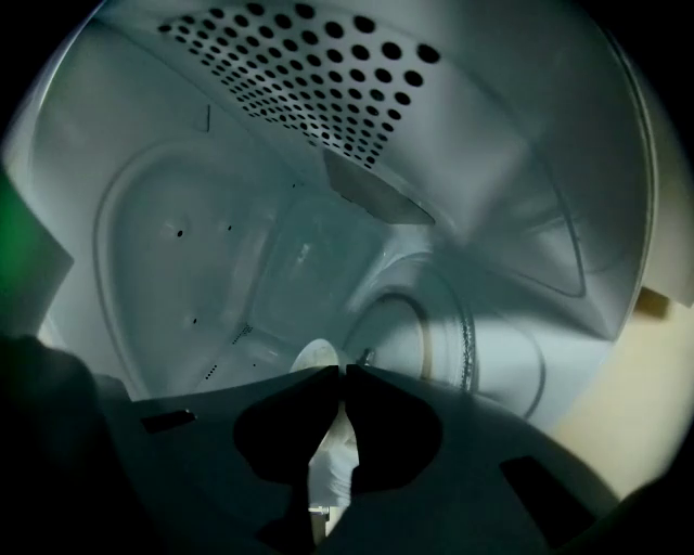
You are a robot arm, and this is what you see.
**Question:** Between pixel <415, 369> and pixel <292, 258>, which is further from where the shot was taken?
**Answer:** Pixel <292, 258>

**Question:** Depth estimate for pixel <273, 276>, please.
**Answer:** 27.0 centimeters

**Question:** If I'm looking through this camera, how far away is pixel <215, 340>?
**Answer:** 20.3 centimeters

